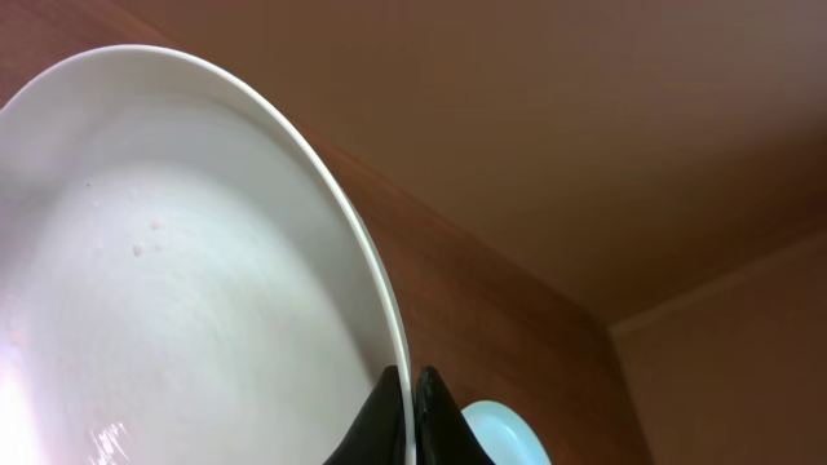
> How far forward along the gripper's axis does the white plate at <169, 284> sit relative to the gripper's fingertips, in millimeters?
39 mm
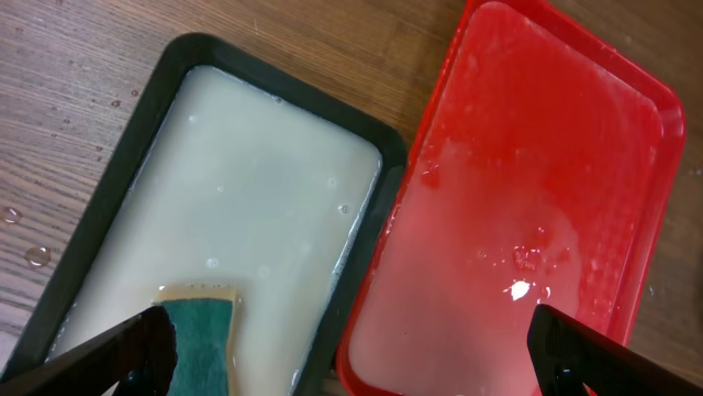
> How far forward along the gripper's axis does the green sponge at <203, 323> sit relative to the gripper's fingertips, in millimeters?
119 mm
